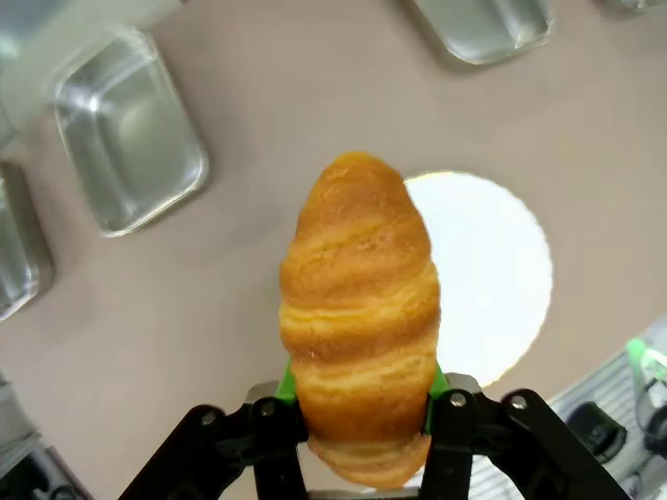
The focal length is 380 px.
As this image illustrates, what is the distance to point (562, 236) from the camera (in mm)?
361

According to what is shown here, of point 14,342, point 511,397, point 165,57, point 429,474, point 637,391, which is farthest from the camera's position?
point 637,391

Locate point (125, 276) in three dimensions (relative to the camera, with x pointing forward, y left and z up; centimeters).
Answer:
(36.8, 22.7, -2.3)

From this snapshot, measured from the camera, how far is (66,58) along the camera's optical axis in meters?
0.33

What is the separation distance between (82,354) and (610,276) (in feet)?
2.12

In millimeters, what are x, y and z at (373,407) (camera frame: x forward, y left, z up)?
(105, -12, -45)

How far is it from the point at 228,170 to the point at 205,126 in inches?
2.03

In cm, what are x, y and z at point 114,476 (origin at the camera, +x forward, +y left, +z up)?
(41.0, 31.5, -31.7)

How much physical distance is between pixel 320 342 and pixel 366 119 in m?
0.29

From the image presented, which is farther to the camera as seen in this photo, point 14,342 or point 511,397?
point 14,342

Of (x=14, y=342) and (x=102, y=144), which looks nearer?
(x=102, y=144)

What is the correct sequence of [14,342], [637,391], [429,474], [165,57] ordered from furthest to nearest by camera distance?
[637,391], [14,342], [165,57], [429,474]

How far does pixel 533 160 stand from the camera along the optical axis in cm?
35.0

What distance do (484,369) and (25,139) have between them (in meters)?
0.60

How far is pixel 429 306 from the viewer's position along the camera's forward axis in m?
0.11

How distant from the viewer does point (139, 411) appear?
0.39 meters

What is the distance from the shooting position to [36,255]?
33.1 centimetres

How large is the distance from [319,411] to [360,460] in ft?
0.09

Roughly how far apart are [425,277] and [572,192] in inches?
13.65

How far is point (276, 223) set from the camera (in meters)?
0.36

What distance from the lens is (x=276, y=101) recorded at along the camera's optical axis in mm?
342

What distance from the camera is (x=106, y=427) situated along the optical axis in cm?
39.8

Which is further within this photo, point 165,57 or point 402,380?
point 165,57
